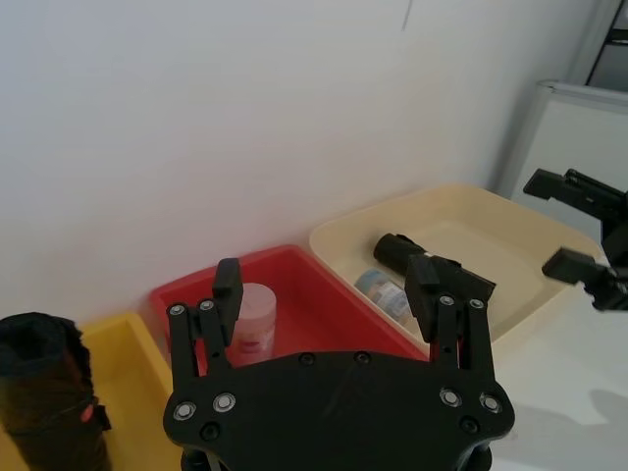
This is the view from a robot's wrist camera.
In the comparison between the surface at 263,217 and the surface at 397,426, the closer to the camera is the surface at 397,426.
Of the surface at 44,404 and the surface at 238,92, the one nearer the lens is the surface at 44,404.
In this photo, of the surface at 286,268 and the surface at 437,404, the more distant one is the surface at 286,268.
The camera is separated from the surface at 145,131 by 316 mm.
